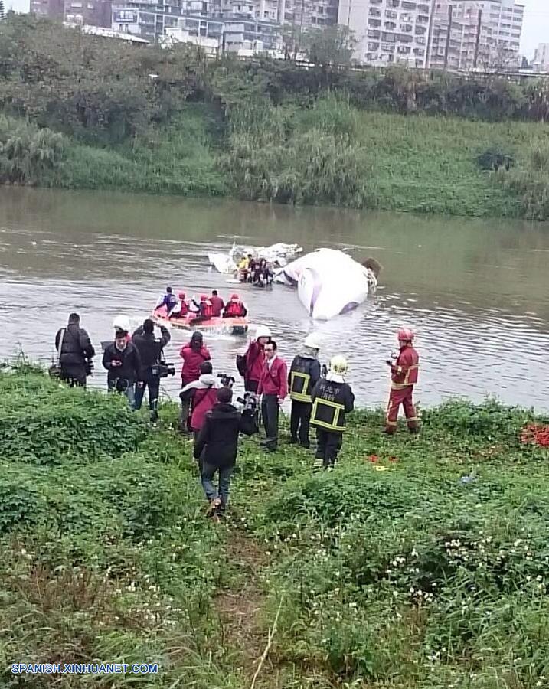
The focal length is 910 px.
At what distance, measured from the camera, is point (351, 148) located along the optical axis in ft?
203

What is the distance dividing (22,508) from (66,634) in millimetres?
2461

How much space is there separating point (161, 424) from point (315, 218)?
3898 cm

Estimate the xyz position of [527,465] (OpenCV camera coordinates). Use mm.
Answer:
(3428, 1631, 12250)

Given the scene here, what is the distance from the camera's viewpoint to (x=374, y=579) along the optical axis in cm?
730

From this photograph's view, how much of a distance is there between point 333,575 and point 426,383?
38.4 ft

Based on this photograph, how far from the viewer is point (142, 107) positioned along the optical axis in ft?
213

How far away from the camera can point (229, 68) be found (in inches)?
2808

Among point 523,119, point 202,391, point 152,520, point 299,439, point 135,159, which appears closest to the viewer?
point 152,520

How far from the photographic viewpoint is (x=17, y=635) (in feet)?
17.7

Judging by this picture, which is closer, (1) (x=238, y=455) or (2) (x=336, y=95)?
(1) (x=238, y=455)

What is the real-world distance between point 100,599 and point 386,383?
496 inches

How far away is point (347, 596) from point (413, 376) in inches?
277

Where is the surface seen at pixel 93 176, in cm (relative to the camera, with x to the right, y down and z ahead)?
(-1193, -1105, 5953)

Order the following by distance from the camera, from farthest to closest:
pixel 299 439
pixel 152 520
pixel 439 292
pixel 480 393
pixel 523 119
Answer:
1. pixel 523 119
2. pixel 439 292
3. pixel 480 393
4. pixel 299 439
5. pixel 152 520

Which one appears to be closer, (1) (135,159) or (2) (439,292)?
(2) (439,292)

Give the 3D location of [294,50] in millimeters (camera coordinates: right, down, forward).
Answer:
(1680, -24844, 76438)

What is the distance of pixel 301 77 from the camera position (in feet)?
242

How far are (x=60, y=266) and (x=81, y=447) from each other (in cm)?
2039

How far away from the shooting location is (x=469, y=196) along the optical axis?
6253 cm

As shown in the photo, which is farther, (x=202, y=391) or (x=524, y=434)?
(x=524, y=434)

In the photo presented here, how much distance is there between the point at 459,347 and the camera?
22312 millimetres

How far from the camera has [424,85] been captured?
73750 mm
